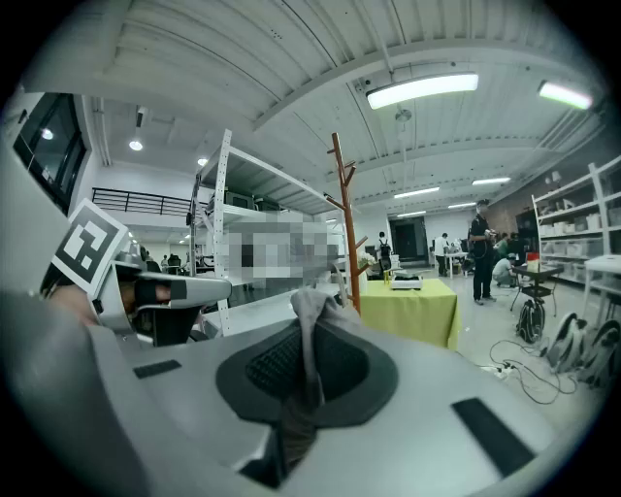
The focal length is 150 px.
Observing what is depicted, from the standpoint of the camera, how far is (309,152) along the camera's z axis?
2.191 metres

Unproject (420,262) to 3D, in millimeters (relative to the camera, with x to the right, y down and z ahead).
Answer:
(3449, 515, 4024)

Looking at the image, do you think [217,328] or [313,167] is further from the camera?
[313,167]

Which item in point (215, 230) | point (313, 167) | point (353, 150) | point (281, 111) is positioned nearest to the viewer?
point (215, 230)

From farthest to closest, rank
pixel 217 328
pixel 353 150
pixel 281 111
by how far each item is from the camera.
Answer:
pixel 353 150 → pixel 281 111 → pixel 217 328

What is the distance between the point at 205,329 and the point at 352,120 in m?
2.740

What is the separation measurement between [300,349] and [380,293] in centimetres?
114.9

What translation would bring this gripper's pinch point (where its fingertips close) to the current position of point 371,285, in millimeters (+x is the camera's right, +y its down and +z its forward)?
(571, 325, 1212)

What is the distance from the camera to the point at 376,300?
1010 millimetres

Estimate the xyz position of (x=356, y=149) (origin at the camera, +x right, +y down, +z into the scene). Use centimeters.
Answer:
(74.7, -162.1, 214.7)

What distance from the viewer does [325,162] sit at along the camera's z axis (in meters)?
2.498

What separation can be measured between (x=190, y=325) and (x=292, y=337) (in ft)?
0.513

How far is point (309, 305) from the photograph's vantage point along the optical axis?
104 millimetres

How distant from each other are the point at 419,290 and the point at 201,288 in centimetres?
128.7

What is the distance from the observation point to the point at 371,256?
3.756ft

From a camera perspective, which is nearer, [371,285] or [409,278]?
[409,278]

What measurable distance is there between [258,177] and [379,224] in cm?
410.6

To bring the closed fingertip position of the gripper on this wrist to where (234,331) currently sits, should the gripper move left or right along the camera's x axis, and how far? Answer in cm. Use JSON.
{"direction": "left", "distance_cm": 47.5}

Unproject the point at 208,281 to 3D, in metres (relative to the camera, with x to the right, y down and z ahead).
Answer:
(-0.114, 0.039, 0.138)

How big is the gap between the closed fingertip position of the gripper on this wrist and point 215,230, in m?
0.760

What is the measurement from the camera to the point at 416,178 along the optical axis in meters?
2.884

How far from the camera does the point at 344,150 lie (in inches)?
85.66

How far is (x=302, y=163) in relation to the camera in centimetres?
242.2

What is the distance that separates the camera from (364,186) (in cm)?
348.4

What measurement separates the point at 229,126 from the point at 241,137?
0.683 ft

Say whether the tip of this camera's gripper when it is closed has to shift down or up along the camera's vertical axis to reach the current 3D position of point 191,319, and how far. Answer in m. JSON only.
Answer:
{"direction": "down", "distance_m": 0.038}

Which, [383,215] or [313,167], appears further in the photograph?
[383,215]
